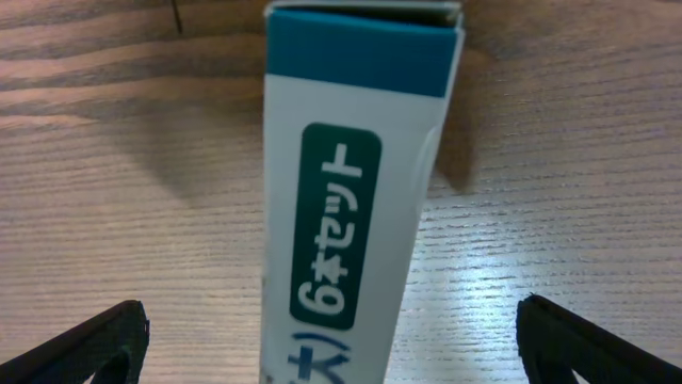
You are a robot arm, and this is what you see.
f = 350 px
i need the depth for the surface at 229,88
(in inches)
approximately 4.7 in
I wonder if the surface at 469,30 is further away from the camera than the surface at 577,271. Answer yes or no.
no
Looking at this photo, what's the depth of the surface at 147,230? (in inches)
approximately 5.7 in
What's the distance from my viewpoint to the surface at 504,169? (in inches)
approximately 4.7 in
Let me know the depth of the surface at 82,155. (in inches)
approximately 5.3 in
distance camera the surface at 595,257
(in inches)
approximately 5.0 in
